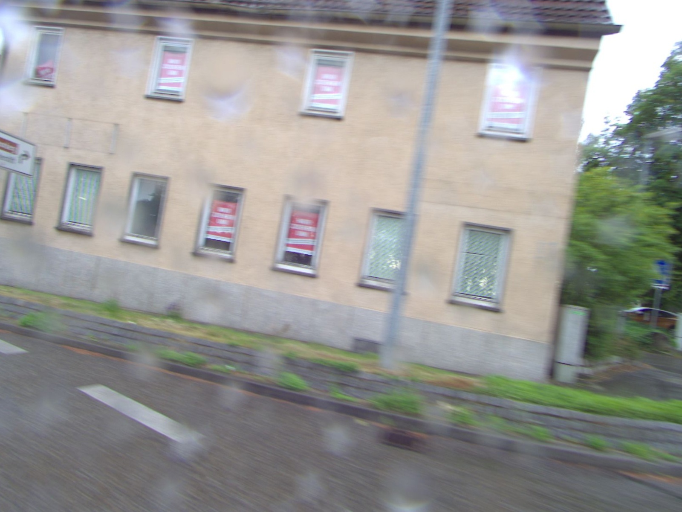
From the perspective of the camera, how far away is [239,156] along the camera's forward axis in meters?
8.97

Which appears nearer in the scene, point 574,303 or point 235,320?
point 235,320

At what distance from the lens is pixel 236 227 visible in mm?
8921

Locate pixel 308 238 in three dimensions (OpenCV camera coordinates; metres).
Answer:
(-0.69, -0.35, 8.81)

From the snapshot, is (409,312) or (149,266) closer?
(409,312)

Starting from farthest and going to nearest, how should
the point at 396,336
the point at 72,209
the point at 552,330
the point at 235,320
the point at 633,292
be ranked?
the point at 633,292 → the point at 72,209 → the point at 235,320 → the point at 552,330 → the point at 396,336

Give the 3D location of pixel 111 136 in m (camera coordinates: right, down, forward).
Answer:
(-5.22, -2.62, 9.41)

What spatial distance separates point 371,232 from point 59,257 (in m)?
7.20

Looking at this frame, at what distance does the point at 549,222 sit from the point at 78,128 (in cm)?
1032

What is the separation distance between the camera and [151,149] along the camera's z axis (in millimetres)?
9271

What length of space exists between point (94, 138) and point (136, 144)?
1.06m

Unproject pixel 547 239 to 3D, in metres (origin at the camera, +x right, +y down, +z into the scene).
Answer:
(3.82, -0.29, 8.03)

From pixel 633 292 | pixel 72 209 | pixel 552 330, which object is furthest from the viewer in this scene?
pixel 633 292

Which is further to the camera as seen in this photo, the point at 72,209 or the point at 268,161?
the point at 72,209

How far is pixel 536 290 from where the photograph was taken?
7.99 m

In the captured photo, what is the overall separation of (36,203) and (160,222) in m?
3.15

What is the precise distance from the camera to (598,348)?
10.0 meters

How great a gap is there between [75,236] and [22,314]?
3932 millimetres

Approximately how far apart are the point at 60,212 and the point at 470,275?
30.2 ft

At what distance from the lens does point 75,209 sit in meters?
9.60

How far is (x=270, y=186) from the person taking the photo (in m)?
8.83

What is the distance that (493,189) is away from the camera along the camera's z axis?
8214 millimetres

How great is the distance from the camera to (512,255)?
319 inches
